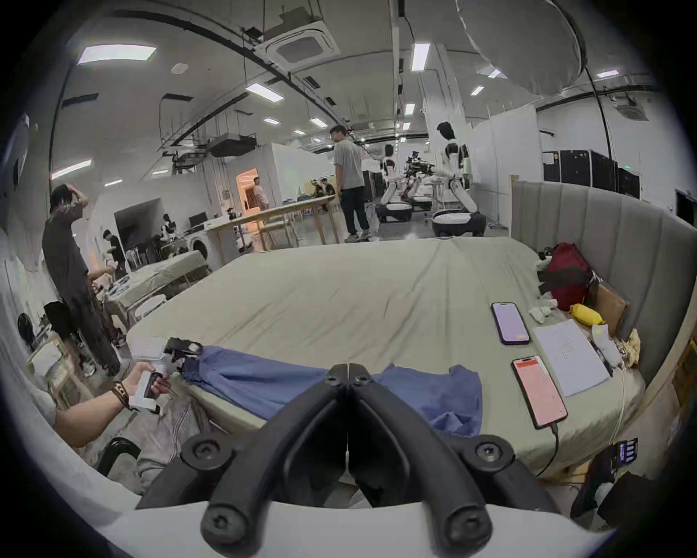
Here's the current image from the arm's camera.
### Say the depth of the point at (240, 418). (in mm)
315

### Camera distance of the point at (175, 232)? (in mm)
4591

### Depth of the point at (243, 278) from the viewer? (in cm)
106.6

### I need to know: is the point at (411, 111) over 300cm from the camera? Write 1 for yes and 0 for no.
1

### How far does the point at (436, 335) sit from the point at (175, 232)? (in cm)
691.0

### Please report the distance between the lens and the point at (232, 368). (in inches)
16.5

